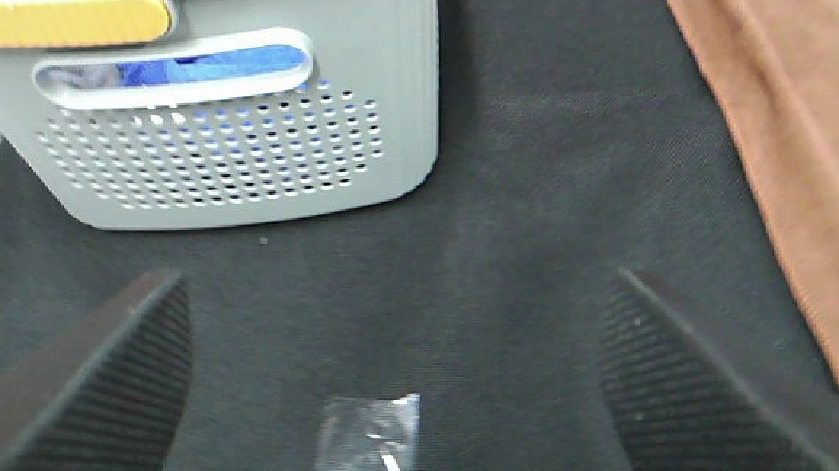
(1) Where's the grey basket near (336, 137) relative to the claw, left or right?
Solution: left
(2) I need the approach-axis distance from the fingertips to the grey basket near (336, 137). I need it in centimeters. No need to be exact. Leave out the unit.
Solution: 25
